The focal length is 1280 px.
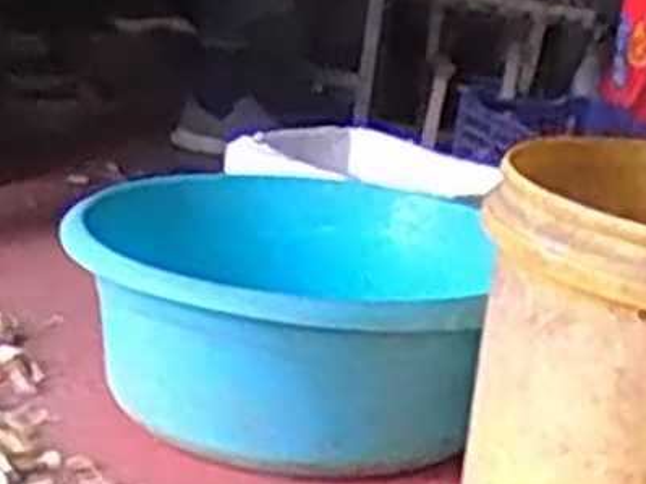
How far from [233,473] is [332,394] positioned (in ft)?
0.342

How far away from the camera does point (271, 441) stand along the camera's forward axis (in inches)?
36.28

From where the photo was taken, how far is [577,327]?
73.1 cm

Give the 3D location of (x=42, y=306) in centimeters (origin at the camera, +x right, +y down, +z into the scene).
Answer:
(-28.1, 6.5, 127.0)

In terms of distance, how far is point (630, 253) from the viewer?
27.57 inches

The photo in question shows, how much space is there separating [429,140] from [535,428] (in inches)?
54.66

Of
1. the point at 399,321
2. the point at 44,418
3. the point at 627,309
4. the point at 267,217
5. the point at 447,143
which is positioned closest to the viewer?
the point at 627,309

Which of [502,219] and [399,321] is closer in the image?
[502,219]

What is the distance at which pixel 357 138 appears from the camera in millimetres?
1594

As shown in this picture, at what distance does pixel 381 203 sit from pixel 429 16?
98.3 cm

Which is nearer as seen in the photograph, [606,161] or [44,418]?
[606,161]

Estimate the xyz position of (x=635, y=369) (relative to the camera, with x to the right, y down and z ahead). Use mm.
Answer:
(171, 70, 714)

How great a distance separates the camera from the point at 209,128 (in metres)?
2.117

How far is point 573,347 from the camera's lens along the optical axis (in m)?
0.733

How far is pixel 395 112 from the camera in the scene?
2.143 metres

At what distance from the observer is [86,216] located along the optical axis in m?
1.023

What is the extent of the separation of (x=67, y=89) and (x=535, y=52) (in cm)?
86.5

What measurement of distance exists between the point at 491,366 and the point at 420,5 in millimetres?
1314

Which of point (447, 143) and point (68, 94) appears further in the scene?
point (68, 94)

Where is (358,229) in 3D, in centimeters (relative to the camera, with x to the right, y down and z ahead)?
(3.2, -1.2, 117.3)

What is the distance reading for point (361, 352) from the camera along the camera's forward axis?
87.9cm

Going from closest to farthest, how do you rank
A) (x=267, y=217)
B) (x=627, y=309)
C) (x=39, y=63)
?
1. (x=627, y=309)
2. (x=267, y=217)
3. (x=39, y=63)

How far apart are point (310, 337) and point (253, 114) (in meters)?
1.172
